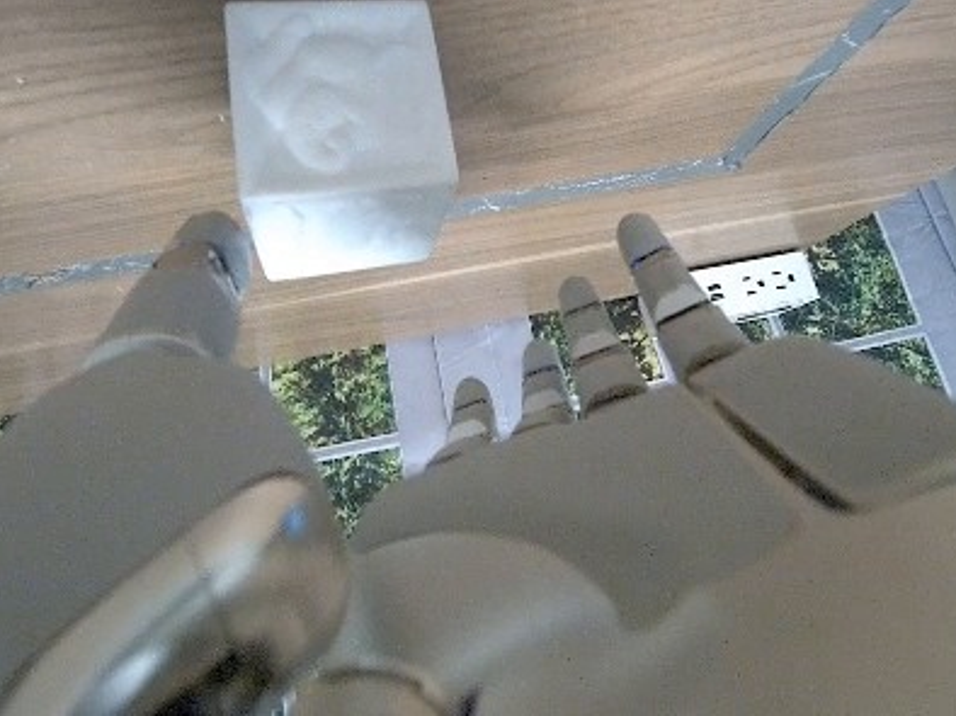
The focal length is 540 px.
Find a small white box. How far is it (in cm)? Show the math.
Location: (343, 132)
Edges: (236, 143), (446, 122)
Span in pixels = sqrt((446 - 236)^2 + (143 - 122)^2) = 211 px
Physical span ≈ 5.1 cm
Depth = focal length * physical span / span in pixels = 540 * 5.1 / 211 = 13.1 cm
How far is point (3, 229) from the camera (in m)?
0.211
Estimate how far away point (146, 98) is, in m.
0.163
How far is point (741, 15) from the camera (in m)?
0.186
